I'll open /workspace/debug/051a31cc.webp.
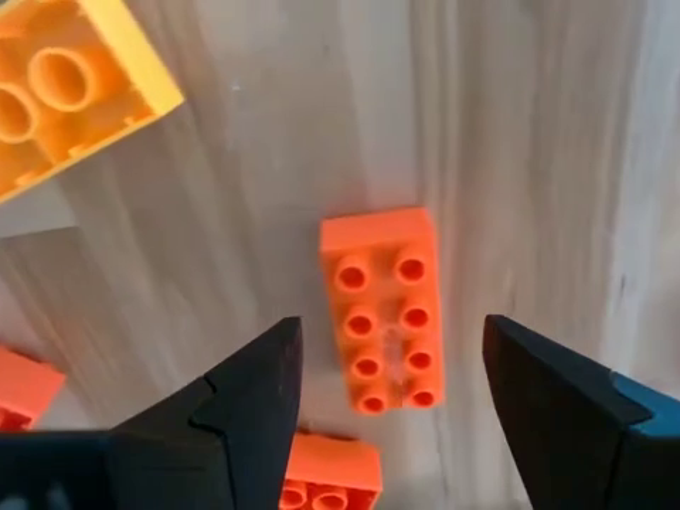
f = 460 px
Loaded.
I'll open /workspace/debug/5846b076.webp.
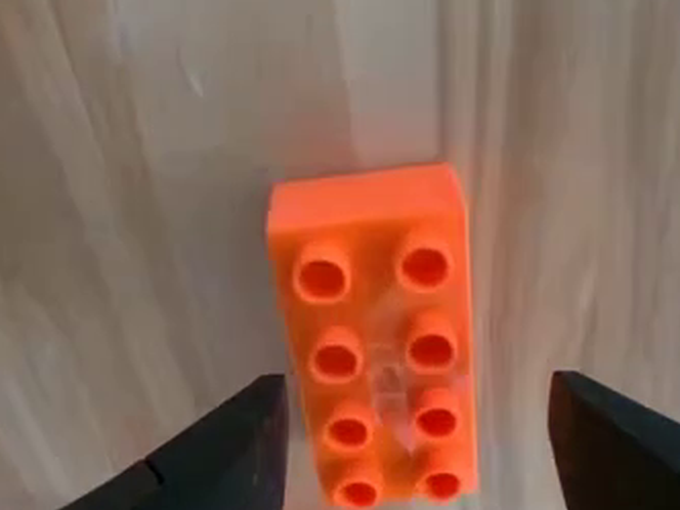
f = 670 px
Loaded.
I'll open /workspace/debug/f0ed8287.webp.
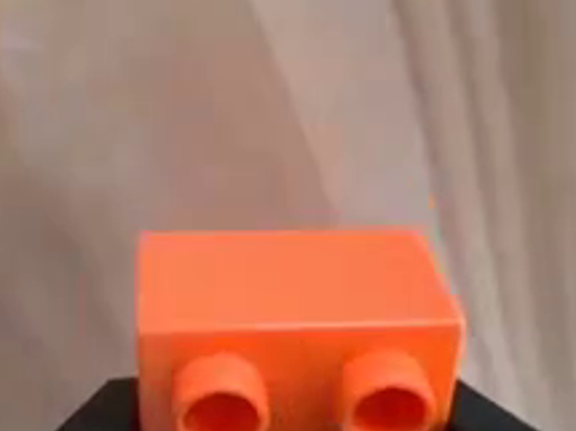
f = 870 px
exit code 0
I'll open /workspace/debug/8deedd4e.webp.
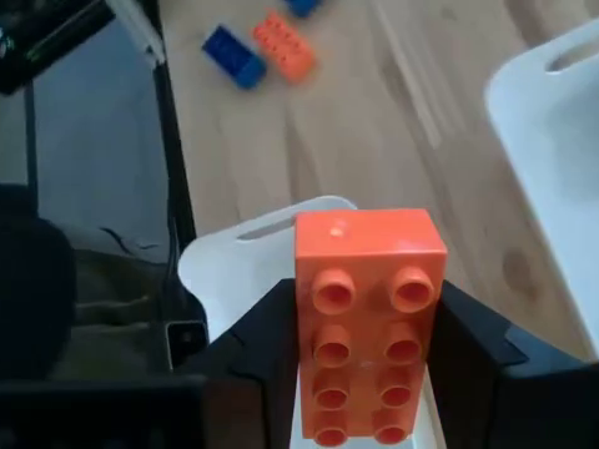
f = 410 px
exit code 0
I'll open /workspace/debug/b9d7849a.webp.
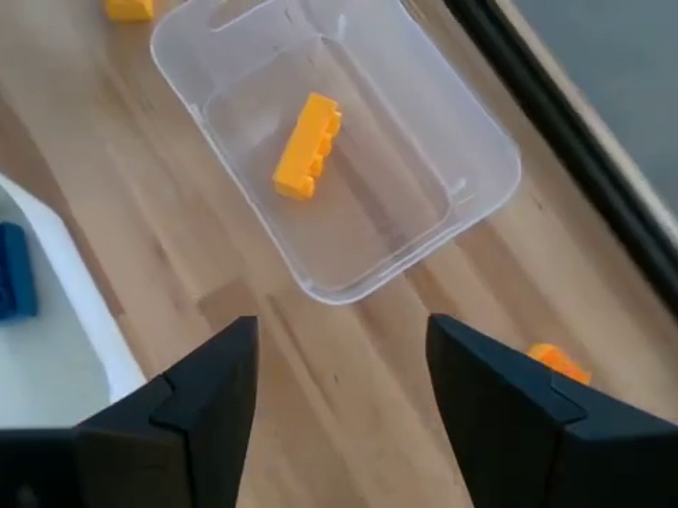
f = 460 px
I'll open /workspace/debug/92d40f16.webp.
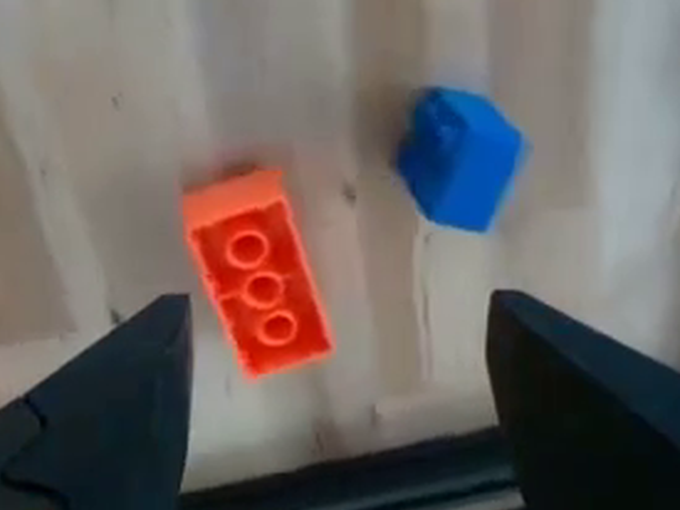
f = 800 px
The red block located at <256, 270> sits 0.248 meters from the camera.
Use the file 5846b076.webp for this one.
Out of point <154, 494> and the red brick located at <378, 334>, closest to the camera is point <154, 494>.
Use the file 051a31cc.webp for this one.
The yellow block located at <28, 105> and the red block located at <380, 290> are 0.095 meters apart.
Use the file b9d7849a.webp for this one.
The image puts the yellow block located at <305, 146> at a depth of 0.300 meters.
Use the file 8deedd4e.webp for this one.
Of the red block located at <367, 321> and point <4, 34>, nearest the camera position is the red block located at <367, 321>.
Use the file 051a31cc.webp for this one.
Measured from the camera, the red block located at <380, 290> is 0.130 meters away.
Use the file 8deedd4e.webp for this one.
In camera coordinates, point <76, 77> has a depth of 1.942 meters.
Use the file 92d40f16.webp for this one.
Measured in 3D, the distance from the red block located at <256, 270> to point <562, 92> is 0.117 meters.
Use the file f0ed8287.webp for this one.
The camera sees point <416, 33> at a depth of 0.117 meters.
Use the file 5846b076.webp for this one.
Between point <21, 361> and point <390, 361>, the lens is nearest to point <390, 361>.
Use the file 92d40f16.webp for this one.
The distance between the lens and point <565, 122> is 0.274 meters.
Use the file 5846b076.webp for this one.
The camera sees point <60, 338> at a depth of 0.136 meters.
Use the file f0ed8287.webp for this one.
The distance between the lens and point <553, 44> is 0.120 meters.
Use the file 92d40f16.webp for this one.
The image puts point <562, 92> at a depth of 0.268 meters.
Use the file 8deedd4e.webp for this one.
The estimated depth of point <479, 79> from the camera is 0.296 meters.
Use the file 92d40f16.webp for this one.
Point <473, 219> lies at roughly 0.243 meters from the camera.
